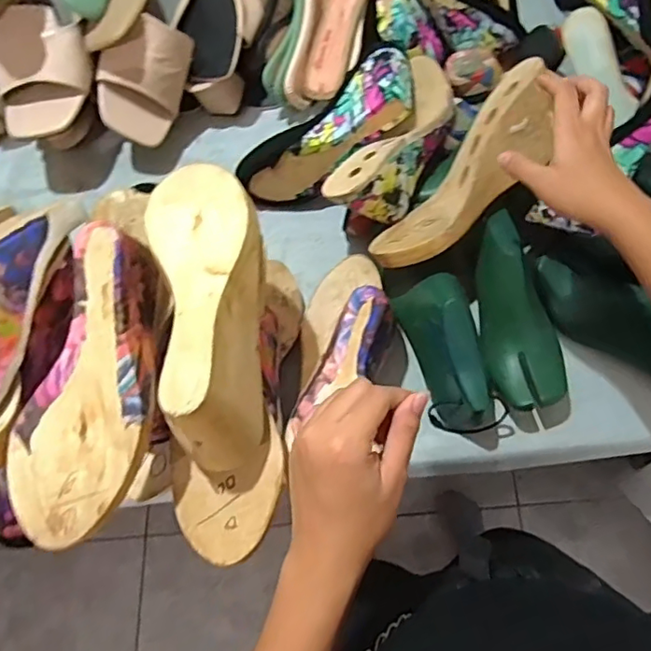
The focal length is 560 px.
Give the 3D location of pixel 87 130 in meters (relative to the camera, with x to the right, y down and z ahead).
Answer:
(-0.284, -0.241, 0.705)

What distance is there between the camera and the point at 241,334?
41.8cm

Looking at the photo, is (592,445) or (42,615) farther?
(42,615)

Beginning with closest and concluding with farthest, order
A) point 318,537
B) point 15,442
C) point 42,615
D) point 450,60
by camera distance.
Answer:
point 318,537 → point 15,442 → point 450,60 → point 42,615

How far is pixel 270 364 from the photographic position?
535 millimetres

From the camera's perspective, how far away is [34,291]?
1.473 feet

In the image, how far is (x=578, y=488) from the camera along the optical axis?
1225 mm

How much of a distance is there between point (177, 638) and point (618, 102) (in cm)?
127.1

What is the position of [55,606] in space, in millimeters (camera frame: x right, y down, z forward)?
(-519, 546, 1229)

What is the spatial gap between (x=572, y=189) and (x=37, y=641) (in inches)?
52.15

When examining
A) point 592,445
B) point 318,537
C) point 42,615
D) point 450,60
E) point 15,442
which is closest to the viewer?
point 318,537

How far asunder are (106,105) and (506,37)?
0.480m

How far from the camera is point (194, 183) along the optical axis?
45.1cm

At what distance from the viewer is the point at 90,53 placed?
2.074 ft

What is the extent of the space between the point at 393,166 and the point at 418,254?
94 millimetres

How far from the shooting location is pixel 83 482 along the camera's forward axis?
0.379m

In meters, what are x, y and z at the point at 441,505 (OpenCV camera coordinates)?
(0.264, 0.392, 1.259)

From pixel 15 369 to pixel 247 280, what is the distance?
0.173m

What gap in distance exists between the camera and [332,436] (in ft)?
1.065

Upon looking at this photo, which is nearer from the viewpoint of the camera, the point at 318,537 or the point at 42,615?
the point at 318,537

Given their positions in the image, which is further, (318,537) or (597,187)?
(597,187)

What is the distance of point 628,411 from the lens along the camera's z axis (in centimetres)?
56.6

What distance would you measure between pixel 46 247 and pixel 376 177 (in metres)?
0.287
